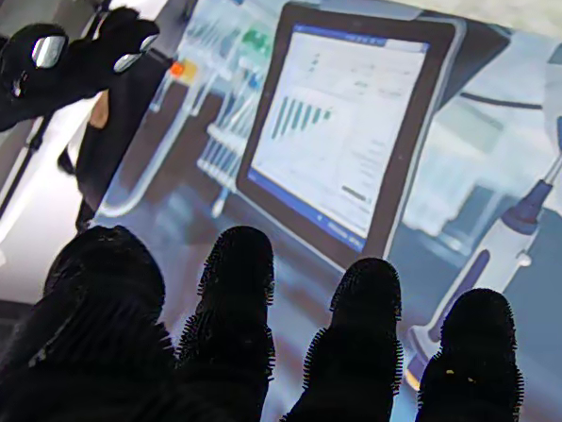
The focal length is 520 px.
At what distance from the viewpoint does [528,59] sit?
607mm

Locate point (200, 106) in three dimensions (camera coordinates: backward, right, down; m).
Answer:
(-1.074, -0.161, -0.212)

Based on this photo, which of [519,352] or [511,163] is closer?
[519,352]

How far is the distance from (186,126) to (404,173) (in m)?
0.555

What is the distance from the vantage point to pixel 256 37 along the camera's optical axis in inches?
39.88

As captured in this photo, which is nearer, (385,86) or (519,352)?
(519,352)

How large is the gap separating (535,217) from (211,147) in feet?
2.065

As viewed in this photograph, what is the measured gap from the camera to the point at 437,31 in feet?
2.342

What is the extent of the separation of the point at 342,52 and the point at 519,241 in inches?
17.01

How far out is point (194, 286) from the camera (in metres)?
0.929

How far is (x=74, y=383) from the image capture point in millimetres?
65

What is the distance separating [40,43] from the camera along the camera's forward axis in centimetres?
19.6

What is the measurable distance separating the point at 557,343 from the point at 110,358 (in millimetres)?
541

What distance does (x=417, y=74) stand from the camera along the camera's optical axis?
71.9cm

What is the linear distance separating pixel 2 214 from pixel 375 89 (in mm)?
1132

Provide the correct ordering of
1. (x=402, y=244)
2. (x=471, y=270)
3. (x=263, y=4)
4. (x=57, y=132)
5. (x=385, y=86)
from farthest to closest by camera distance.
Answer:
(x=57, y=132), (x=263, y=4), (x=385, y=86), (x=402, y=244), (x=471, y=270)

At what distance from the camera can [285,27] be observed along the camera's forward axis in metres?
0.961

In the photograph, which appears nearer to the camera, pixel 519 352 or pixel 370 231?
pixel 519 352

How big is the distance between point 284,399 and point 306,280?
172 millimetres

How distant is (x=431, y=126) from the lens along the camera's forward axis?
0.680 meters

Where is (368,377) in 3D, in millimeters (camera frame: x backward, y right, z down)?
(-114, 20, 37)

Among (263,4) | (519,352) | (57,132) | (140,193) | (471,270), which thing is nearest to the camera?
(519,352)

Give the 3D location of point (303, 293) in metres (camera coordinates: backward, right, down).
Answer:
(-0.750, 0.034, 0.120)
